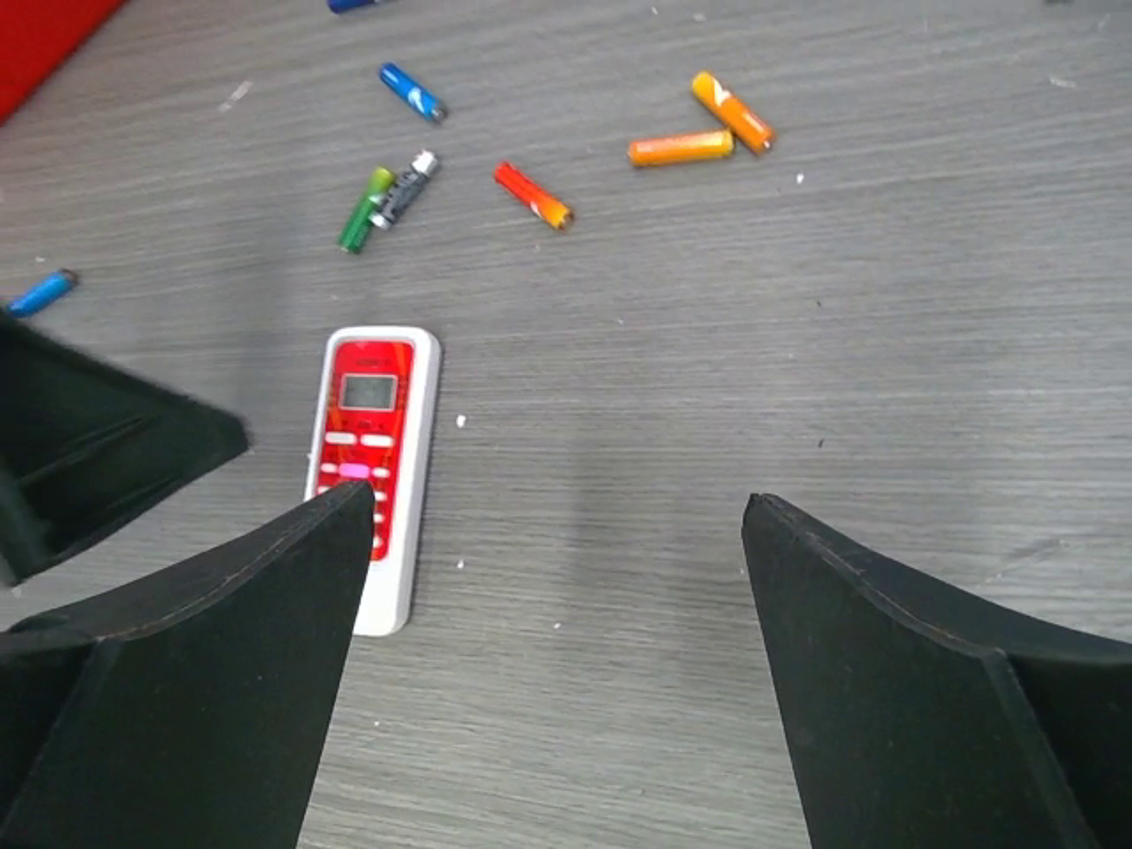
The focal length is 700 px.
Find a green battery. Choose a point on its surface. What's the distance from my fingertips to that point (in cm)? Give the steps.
Where the fingertips would meet: at (555, 507), depth: about 14.9 cm
Green battery: at (356, 230), depth: about 33.0 cm
Ahead = object depth - fingertip depth = 33.0 - 14.9 = 18.1 cm
Right of the fingertips: about -9.9 cm
Down from the fingertips: about -11.0 cm
Straight-line distance = sqrt(ahead^2 + right^2 + down^2) = sqrt(18.1^2 + (-9.9)^2 + (-11.0)^2) = 23.4 cm
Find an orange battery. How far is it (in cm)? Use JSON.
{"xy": [756, 133], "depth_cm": 27.4}
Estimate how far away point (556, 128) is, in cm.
31.3
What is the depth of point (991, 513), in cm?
23.6
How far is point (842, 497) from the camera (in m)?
0.251
